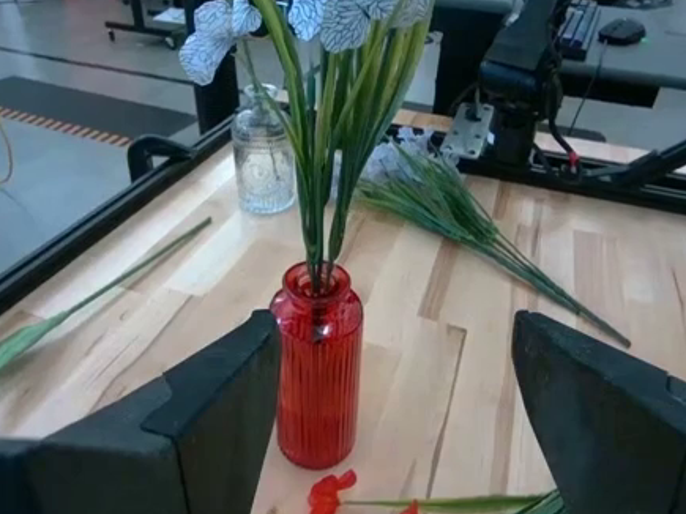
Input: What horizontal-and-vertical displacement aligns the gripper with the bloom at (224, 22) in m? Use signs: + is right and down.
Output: -0.064, -0.069
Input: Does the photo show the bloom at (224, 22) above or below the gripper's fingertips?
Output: above
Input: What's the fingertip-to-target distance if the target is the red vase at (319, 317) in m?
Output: 0.150
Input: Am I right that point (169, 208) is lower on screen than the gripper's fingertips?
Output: no
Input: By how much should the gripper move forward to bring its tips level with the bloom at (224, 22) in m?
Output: 0.135
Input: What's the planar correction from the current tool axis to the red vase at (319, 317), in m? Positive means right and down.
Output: -0.028, 0.067
